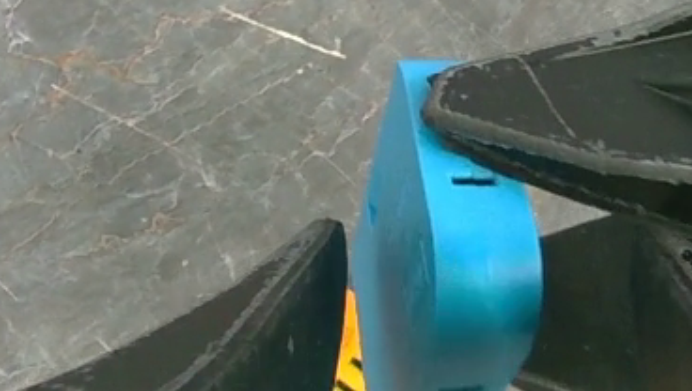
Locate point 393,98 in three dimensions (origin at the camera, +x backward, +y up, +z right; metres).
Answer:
(-0.144, 0.017, 0.009)

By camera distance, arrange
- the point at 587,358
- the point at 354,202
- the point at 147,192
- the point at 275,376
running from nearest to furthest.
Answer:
the point at 275,376 → the point at 587,358 → the point at 147,192 → the point at 354,202

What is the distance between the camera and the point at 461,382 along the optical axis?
13.0cm

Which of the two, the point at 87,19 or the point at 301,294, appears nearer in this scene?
the point at 301,294

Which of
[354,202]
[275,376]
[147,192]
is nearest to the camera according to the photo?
[275,376]

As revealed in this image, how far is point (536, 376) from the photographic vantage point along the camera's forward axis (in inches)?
6.81

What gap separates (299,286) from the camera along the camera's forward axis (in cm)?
11.7

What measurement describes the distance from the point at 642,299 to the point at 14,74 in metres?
0.32

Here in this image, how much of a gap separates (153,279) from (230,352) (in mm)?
300

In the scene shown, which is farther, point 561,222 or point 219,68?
point 561,222

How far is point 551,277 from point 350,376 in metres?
0.21

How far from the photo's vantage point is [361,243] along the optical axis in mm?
176

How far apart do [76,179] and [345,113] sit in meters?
0.14

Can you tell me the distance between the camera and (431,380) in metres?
0.13

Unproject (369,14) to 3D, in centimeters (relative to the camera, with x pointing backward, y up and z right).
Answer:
(-45.9, 10.3, 1.4)

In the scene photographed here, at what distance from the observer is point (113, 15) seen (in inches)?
15.87

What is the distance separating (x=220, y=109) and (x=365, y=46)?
0.09m

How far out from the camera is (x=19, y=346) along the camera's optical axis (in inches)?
14.17

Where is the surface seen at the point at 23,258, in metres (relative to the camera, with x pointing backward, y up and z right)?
(-0.367, -0.025, -0.130)

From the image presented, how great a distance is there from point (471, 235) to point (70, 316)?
0.28 metres

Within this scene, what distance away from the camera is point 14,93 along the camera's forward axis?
379 mm

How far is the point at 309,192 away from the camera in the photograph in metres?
0.42

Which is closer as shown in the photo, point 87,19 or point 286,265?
point 286,265
